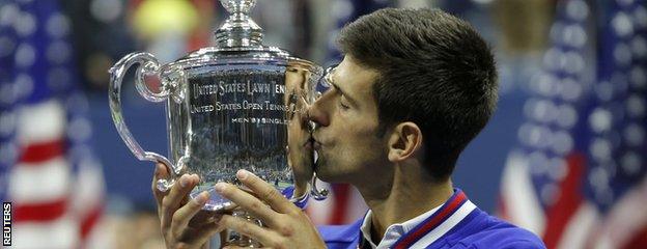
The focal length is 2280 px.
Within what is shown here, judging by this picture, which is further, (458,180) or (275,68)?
(458,180)

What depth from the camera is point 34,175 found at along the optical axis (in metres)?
9.92

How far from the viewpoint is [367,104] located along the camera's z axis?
454 cm

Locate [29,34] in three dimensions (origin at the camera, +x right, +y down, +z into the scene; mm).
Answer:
(-1321, -403, 10234)

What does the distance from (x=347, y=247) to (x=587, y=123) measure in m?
5.73

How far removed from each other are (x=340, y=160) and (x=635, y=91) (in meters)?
6.37

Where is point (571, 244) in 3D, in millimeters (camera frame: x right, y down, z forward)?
(1119, 540, 10258)

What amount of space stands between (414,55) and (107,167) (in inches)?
223

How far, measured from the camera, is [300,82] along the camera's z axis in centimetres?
462

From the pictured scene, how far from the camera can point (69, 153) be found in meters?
10.1

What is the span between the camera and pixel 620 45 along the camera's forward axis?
10.7 m

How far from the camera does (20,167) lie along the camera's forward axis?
9969 mm

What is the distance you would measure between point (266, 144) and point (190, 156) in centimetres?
15

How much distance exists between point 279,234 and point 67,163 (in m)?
5.94

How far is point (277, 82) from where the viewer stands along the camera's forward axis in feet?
14.8

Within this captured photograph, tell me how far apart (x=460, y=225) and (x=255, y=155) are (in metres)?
0.48

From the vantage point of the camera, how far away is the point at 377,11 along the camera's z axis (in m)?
4.59

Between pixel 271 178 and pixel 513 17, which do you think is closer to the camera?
pixel 271 178

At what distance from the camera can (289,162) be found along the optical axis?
4.54m

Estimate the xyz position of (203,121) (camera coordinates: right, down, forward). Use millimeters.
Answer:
(-235, -5, 4477)

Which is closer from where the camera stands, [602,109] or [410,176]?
[410,176]
